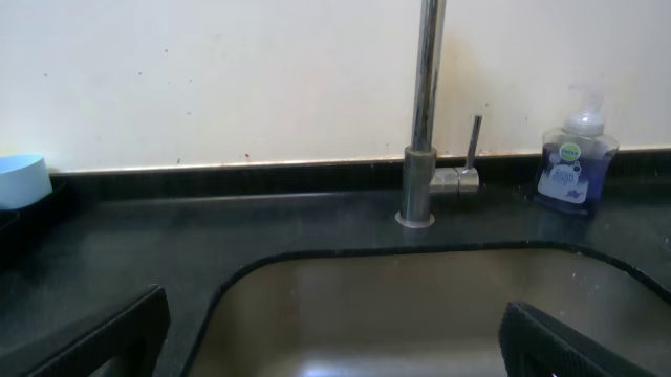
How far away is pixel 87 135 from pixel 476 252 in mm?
521

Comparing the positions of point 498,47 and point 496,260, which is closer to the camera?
point 496,260

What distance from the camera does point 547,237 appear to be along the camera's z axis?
37.3 cm

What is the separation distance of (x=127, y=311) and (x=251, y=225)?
0.350 metres

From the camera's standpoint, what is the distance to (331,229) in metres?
0.404

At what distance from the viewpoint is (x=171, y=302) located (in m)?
0.315

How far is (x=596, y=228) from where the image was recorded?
1.258ft

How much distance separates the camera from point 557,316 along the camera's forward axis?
1.130 ft

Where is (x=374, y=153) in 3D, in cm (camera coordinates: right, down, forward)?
(5.7, -5.4, 48.0)

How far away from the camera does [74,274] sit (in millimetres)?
365

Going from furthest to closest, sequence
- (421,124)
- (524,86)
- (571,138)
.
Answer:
(524,86) → (571,138) → (421,124)

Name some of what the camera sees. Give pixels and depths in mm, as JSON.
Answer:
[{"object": "soap bottle", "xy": [574, 167], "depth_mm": 400}]

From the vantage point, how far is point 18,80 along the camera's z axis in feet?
1.430

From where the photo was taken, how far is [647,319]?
30.0cm

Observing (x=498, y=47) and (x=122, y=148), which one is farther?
(x=122, y=148)

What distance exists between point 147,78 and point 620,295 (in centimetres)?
57.7

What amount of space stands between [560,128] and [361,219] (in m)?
0.307

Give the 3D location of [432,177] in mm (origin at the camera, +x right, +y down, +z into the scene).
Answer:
(110, -16, 383)
